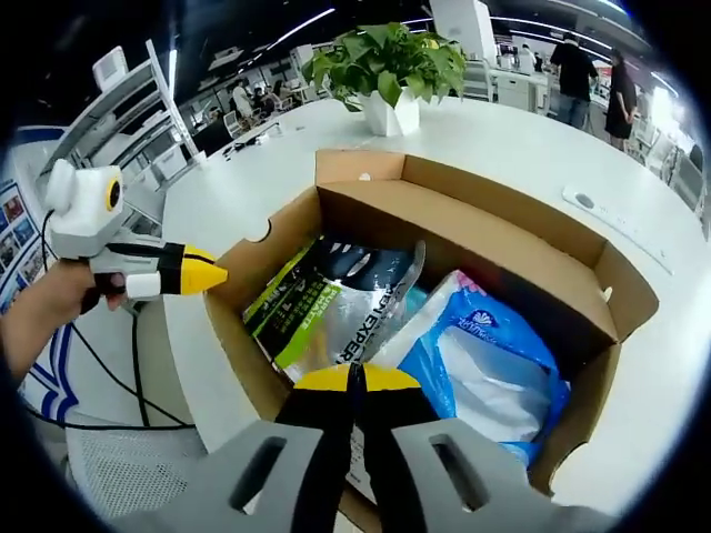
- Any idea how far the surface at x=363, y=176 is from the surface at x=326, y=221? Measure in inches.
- 3.1 in
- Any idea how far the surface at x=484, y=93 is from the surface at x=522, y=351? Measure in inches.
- 125.8 in
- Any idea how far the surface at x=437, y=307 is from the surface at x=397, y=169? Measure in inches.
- 9.6 in
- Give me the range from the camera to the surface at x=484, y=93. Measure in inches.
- 77.8 in
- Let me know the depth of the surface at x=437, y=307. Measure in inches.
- 4.9 in
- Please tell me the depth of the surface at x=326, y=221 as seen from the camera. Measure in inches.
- 10.0 in
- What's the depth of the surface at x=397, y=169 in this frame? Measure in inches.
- 12.2 in
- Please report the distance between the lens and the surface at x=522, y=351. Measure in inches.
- 3.6 in
